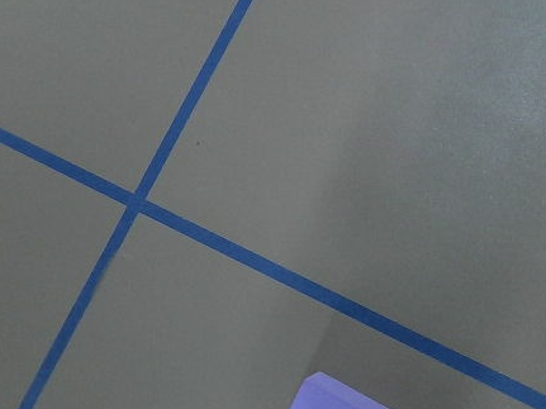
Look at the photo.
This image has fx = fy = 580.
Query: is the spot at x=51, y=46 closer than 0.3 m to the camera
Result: No.
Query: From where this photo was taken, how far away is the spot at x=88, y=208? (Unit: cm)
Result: 44 cm.
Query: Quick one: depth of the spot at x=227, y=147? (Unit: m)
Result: 0.42 m.
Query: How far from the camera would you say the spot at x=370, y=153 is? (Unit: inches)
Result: 16 in.
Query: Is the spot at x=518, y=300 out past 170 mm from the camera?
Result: Yes.
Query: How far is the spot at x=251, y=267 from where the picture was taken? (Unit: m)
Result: 0.40 m.
